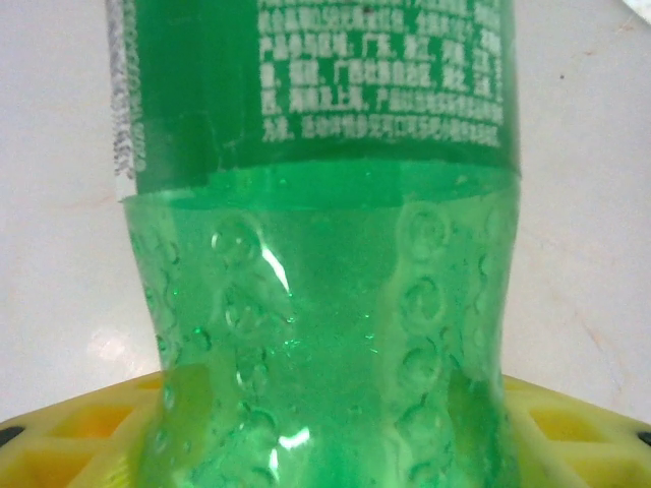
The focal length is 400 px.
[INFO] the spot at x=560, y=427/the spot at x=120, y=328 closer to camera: The spot at x=560, y=427
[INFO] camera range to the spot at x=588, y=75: 109 millimetres
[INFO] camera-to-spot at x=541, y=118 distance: 109 millimetres
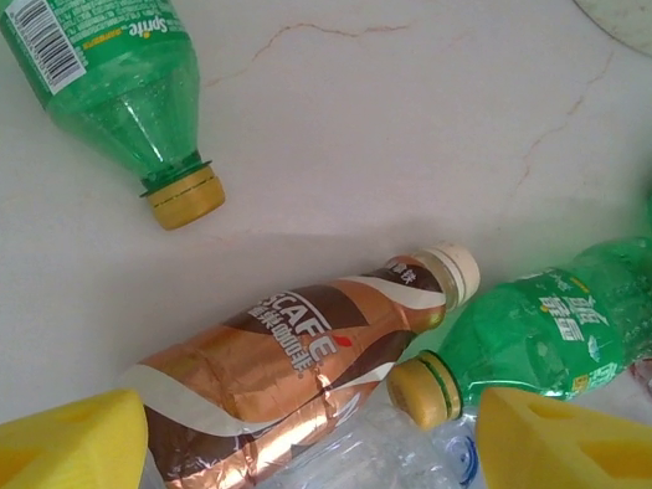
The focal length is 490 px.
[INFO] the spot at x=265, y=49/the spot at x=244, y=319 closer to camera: The spot at x=244, y=319
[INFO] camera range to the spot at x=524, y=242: 280 millimetres
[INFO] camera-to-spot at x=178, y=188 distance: 183 millimetres
